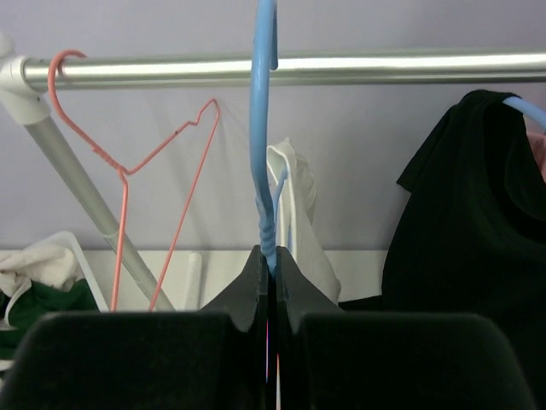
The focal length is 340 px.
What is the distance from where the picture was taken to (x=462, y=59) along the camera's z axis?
183 millimetres

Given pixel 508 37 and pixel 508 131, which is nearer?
pixel 508 131

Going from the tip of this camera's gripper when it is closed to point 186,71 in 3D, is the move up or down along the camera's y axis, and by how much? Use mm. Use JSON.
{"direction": "up", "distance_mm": 104}

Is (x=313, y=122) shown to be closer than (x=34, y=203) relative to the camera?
Yes

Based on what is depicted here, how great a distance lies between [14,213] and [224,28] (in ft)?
2.123

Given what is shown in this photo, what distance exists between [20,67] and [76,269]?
0.583 meters

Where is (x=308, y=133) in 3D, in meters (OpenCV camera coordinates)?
(0.048, -0.112, 0.501)

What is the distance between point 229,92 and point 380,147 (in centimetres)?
24.1

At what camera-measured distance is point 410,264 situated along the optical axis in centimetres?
49.4

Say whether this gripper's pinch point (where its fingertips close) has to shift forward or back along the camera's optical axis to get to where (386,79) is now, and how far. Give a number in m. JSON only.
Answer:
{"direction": "forward", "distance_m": 0.044}

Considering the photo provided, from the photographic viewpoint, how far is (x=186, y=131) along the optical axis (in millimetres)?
514

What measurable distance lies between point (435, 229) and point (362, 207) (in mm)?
202

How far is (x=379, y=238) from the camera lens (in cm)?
69.8

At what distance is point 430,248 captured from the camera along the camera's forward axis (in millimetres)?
441

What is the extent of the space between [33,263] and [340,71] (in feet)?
2.370

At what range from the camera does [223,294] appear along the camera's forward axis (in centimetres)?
9.0

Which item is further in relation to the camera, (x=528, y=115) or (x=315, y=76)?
(x=528, y=115)

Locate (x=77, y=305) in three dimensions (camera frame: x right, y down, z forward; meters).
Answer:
(-0.395, 0.191, 0.656)

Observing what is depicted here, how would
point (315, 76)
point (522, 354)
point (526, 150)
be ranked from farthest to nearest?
1. point (526, 150)
2. point (522, 354)
3. point (315, 76)

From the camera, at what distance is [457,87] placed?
42.9cm

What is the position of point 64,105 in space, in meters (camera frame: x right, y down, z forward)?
(-0.313, -0.152, 0.488)

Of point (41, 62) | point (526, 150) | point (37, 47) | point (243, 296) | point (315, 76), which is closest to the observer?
point (243, 296)

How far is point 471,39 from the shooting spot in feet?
1.269

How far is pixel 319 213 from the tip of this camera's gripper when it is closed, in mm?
504

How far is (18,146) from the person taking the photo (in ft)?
1.837

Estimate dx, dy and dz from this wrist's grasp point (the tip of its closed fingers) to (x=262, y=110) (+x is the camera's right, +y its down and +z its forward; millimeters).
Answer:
(-2, -44, -66)
